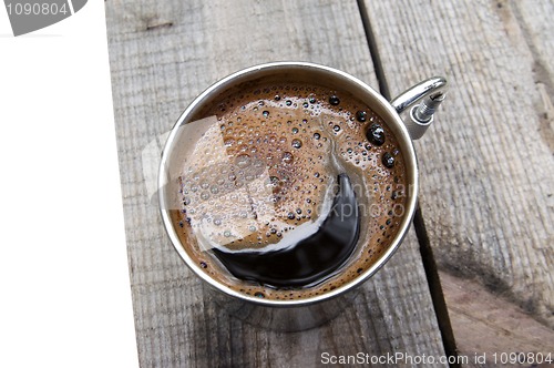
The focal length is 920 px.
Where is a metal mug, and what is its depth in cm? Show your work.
Location: (378, 104)
Edge pixels: (225, 308), (431, 78)
Span in pixels = √((431 − 225)² + (308 − 78)²) = 309 px
Actual span ≈ 9.8 cm
Distance = focal length × actual span ÷ span in pixels = 920 × 9.8 ÷ 309 = 29.2 cm
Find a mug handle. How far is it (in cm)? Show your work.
Location: (423, 108)
Edge pixels: (407, 128), (438, 77)
Span in pixels = √((438 − 407)² + (128 − 77)²) = 60 px
Actual span ≈ 1.9 cm
Distance = focal length × actual span ÷ span in pixels = 920 × 1.9 ÷ 60 = 29.1 cm
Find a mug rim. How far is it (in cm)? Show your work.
Location: (348, 81)
Edge pixels: (160, 203), (414, 154)
Span in pixels = √((414 − 160)² + (203 − 154)²) = 259 px
Actual span ≈ 8.0 cm
Distance = focal length × actual span ÷ span in pixels = 920 × 8.0 ÷ 259 = 28.4 cm
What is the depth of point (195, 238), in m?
0.294
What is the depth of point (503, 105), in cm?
33.8
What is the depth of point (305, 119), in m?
0.307
